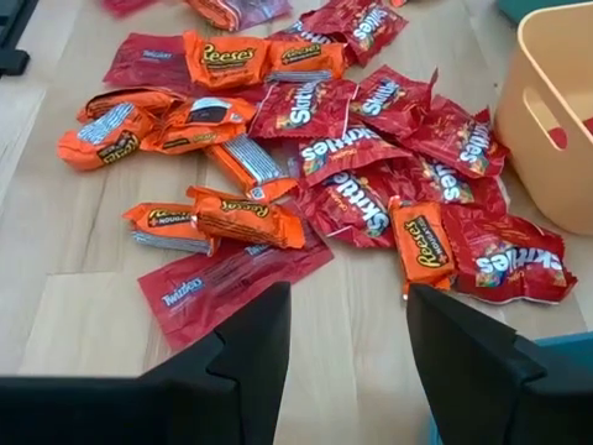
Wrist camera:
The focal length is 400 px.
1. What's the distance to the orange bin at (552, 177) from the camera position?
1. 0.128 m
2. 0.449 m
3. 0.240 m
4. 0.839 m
3
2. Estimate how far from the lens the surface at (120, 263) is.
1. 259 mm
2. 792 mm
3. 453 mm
1
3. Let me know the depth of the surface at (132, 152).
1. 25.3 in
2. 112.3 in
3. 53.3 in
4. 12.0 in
4
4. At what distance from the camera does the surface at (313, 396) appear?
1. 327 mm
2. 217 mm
2
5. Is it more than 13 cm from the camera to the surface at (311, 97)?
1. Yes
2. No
1
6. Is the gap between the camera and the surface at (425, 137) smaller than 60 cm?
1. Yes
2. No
1
